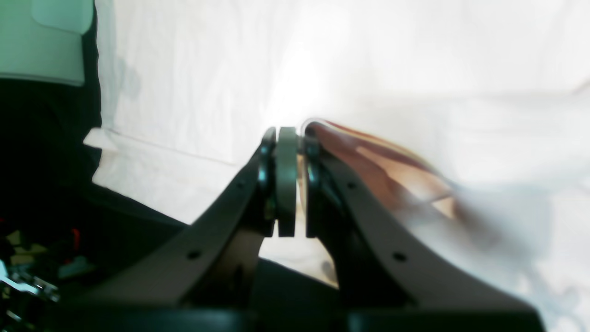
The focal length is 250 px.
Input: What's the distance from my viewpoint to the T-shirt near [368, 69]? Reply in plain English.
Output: The T-shirt near [368, 69] is at a depth of 193 millimetres.
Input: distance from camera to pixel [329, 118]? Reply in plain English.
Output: Pixel [329, 118] appears at a camera distance of 214 millimetres.
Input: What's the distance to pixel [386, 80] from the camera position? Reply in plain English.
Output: The z-distance from the camera to pixel [386, 80] is 186 millimetres.
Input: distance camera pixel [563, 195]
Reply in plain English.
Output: The camera is separated from pixel [563, 195] by 137 millimetres.
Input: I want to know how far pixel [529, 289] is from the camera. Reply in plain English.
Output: The camera depth at pixel [529, 289] is 147 millimetres.
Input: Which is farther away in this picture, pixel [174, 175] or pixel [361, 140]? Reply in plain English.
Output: Of pixel [174, 175] and pixel [361, 140], the more distant from the viewpoint is pixel [174, 175].
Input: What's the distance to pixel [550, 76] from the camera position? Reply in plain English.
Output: Pixel [550, 76] is at a depth of 137 millimetres.
